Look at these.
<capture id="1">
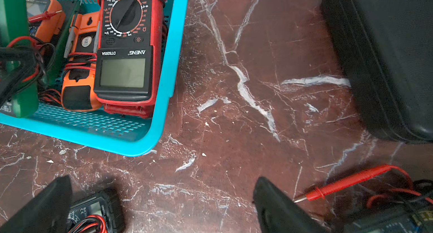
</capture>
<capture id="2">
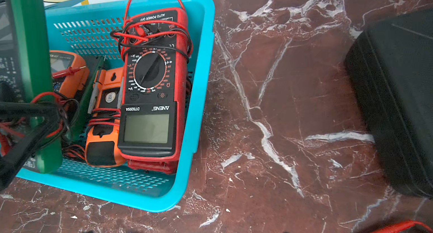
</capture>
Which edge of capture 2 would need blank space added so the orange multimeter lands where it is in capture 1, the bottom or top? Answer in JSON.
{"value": "bottom"}
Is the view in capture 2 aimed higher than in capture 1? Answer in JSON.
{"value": "yes"}
